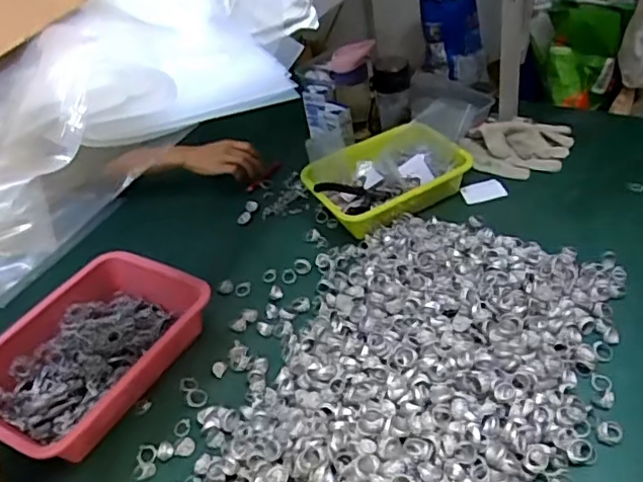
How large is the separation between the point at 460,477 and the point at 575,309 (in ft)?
1.022

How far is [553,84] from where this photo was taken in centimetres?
211.1

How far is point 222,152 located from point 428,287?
53.9 centimetres

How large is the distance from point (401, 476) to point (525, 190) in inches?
25.03

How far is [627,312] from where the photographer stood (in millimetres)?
796

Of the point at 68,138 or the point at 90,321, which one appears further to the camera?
the point at 90,321

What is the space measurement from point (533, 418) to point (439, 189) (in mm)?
468

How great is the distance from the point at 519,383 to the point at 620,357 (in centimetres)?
17.0

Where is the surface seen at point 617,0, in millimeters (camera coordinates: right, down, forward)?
(1041, -846, 2011)

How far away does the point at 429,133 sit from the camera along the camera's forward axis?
1155 millimetres

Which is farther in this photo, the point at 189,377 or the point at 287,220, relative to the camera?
the point at 287,220

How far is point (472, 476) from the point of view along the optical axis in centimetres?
61.7

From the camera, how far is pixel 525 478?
62.2 centimetres

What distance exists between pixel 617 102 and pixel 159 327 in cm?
174.5

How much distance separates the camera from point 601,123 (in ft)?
3.695

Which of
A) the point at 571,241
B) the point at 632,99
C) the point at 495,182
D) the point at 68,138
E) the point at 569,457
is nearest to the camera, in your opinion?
the point at 68,138

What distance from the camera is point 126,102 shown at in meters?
0.399

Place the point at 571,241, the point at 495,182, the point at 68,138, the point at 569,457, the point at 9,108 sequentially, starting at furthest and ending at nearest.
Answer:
the point at 495,182, the point at 571,241, the point at 569,457, the point at 9,108, the point at 68,138

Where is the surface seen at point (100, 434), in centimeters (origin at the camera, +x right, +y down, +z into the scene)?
(-27.1, 24.1, 76.5)

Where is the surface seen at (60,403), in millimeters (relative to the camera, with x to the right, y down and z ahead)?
(-335, 211, 804)

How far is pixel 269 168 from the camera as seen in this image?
1.195 m

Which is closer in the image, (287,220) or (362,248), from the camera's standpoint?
(362,248)

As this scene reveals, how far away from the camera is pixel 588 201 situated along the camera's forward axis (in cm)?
100.1
